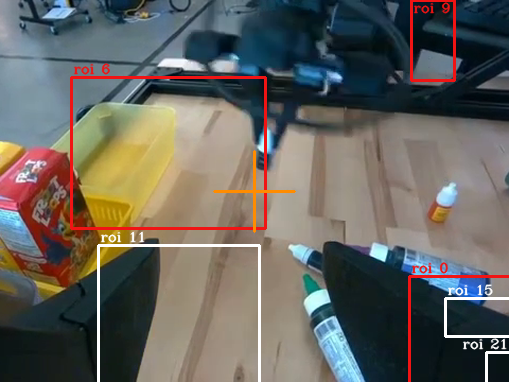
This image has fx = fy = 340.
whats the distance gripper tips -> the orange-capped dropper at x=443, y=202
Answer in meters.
0.358 m.
